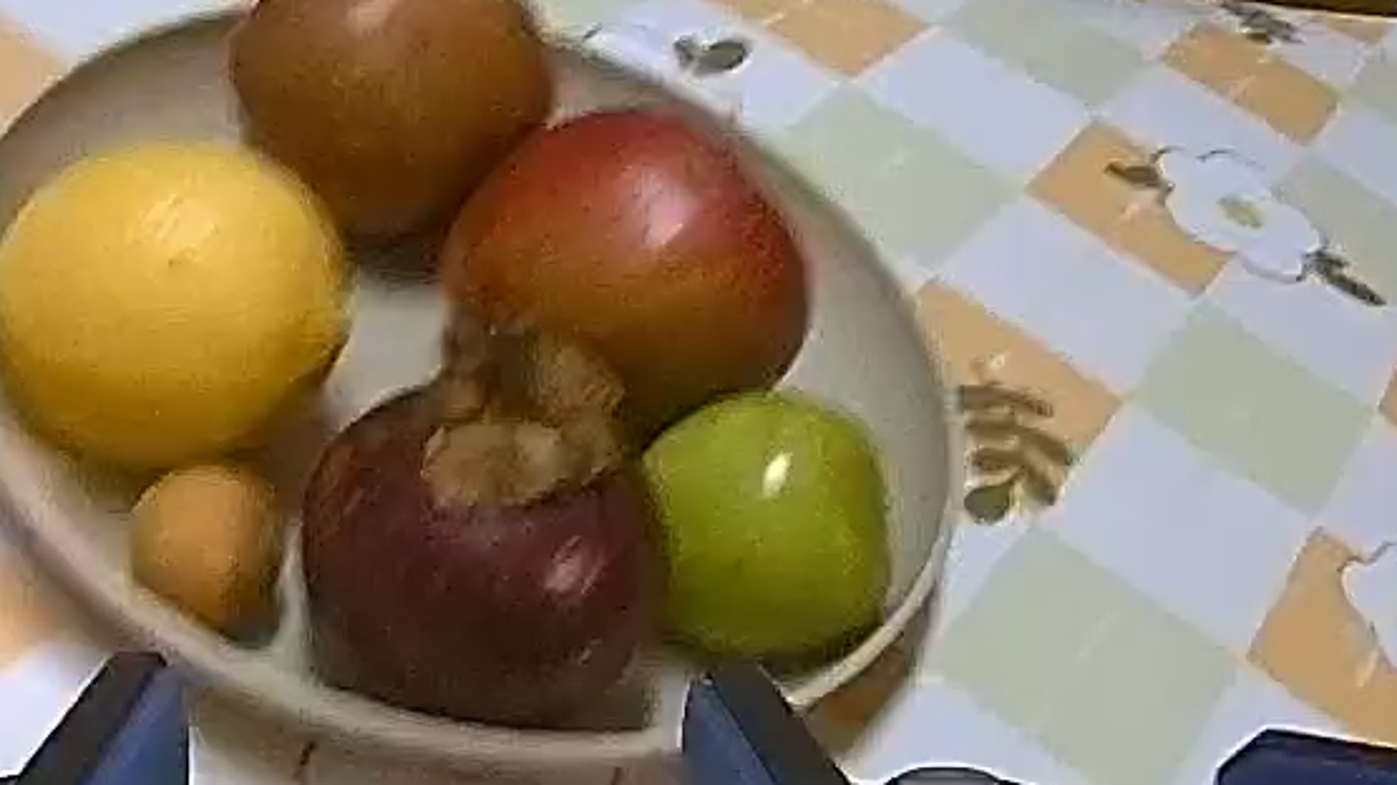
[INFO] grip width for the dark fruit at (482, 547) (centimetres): 5.3
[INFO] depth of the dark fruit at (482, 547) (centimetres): 27.2
